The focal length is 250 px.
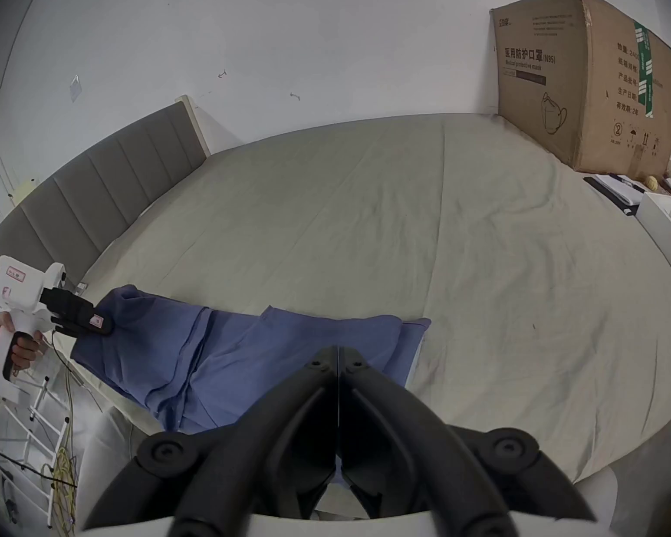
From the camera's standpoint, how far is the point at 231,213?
0.54 m

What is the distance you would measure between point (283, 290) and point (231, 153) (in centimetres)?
100.6

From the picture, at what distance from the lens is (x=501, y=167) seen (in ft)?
1.51

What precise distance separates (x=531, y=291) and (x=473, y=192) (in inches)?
9.47

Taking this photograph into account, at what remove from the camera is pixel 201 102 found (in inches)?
37.89

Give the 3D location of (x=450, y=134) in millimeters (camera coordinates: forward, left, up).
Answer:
(648, -366, 414)

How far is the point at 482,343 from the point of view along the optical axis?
0.747ft

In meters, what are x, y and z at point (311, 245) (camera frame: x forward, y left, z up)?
(0.395, 0.039, 0.037)

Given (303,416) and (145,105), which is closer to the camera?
(303,416)

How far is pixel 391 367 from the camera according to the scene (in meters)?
0.22

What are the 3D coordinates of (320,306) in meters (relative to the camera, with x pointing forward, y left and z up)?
(0.309, 0.019, -0.048)

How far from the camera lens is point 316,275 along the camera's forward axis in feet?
1.14

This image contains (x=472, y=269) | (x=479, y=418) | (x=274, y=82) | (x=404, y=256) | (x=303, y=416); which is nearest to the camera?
(x=303, y=416)

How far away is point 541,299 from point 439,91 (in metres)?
0.99

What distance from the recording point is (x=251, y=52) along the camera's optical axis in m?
0.77

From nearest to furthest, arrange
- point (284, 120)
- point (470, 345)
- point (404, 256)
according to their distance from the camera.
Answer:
point (470, 345), point (404, 256), point (284, 120)

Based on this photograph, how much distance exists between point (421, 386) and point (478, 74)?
1171mm

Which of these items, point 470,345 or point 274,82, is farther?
point 274,82

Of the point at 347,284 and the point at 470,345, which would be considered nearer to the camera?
the point at 470,345

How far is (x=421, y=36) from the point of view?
647mm

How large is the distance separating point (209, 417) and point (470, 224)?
439 mm

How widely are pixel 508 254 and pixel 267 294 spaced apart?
349mm

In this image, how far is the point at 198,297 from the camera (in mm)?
365
